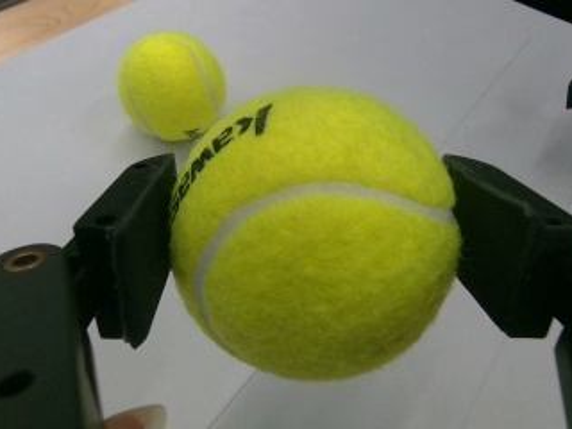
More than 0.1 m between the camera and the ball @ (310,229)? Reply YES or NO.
NO

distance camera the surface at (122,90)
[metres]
0.231

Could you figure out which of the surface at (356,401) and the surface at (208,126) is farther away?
surface at (208,126)

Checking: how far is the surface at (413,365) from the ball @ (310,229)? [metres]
0.160

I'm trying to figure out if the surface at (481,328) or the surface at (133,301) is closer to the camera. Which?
surface at (133,301)

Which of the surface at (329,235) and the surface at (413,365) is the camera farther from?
surface at (413,365)

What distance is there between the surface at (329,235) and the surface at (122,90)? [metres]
0.205

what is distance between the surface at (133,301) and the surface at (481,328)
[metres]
0.201

